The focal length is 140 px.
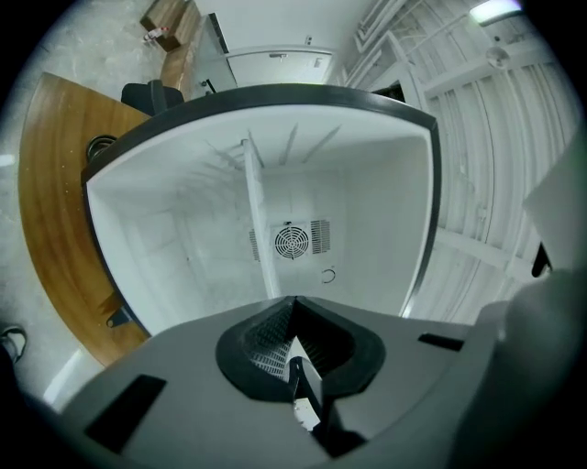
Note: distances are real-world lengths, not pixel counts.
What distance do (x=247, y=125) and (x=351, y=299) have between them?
1.371 feet

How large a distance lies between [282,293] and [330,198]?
0.951 ft

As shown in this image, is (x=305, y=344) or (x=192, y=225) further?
(x=192, y=225)

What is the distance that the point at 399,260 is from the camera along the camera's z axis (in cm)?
17.2

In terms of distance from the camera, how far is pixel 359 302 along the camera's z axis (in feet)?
0.996

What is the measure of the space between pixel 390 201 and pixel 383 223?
0.037 meters

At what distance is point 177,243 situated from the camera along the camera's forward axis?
0.254 m

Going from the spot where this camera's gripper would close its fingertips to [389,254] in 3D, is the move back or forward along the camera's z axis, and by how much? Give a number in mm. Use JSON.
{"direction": "forward", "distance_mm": 83}

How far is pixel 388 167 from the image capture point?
0.164m

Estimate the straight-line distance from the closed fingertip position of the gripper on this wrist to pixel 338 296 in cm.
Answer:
30.7

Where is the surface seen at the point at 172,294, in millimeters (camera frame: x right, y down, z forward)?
(-243, 125, 211)

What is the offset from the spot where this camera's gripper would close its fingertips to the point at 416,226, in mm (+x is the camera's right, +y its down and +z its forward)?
(142, -60, 27)

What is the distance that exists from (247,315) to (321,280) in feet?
1.093

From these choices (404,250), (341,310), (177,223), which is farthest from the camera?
(177,223)

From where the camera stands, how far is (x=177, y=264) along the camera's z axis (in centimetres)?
24.3

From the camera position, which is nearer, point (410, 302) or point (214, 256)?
point (410, 302)

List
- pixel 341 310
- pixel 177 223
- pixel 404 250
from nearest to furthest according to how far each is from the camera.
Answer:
pixel 341 310 → pixel 404 250 → pixel 177 223

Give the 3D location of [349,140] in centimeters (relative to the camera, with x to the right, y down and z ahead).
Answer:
(6.4, -10.6, 13.6)

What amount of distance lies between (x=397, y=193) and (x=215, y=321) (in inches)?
9.22

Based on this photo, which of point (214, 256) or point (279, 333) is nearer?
point (279, 333)

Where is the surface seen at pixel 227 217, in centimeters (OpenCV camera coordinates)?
(-15.1, -3.4, 29.8)

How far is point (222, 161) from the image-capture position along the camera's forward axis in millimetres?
163

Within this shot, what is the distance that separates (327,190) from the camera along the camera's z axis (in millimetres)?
304

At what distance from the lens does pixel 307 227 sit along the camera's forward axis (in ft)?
1.068

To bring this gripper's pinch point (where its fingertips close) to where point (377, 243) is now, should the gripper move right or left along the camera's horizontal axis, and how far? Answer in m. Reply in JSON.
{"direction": "right", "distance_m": 0.139}

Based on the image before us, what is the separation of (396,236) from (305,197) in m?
0.198

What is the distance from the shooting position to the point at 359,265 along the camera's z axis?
0.292m
